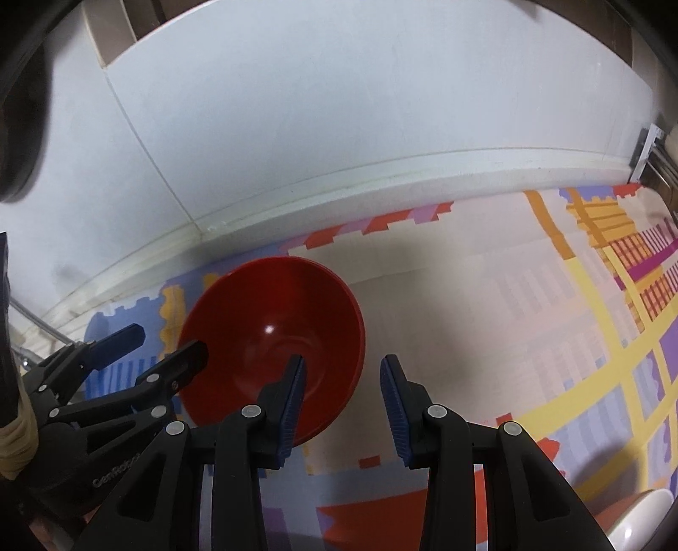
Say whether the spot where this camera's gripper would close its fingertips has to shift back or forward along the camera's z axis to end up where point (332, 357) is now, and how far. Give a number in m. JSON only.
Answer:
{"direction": "forward", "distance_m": 0.032}

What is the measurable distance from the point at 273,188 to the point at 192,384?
0.174 m

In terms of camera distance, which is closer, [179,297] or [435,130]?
[435,130]

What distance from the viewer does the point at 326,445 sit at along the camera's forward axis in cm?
15.7

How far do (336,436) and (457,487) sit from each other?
13.3cm

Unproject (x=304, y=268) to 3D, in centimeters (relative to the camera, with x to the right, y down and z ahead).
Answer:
(-2.4, -1.4, 16.3)

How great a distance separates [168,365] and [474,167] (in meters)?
0.300

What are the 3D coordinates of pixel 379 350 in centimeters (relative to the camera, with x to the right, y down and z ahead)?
(2.6, 4.3, 18.8)

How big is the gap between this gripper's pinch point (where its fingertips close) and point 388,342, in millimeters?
68

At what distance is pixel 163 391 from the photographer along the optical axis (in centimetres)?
9.2

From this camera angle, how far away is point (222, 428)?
0.066 meters

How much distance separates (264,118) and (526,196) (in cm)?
28.0

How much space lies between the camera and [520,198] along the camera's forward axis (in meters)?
0.232

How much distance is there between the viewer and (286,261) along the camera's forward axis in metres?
0.166

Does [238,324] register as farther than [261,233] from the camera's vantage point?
No

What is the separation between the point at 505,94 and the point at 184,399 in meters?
0.354

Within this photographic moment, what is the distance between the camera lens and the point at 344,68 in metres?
0.137

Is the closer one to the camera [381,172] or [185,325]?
[185,325]

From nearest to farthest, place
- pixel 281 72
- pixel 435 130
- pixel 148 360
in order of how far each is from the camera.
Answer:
pixel 281 72 < pixel 435 130 < pixel 148 360

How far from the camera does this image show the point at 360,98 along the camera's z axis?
161mm

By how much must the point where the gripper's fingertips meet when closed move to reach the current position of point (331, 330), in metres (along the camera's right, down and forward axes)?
(-0.009, -0.012, 0.034)

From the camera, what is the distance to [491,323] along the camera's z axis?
18.1 centimetres

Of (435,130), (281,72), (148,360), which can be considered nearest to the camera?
(281,72)

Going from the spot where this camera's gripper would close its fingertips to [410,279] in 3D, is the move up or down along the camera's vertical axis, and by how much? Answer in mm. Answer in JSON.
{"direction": "up", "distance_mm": 47}

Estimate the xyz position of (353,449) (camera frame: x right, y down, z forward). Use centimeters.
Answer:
(0.7, 10.6, 15.3)

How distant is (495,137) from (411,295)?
191 mm

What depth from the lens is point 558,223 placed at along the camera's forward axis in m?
0.215
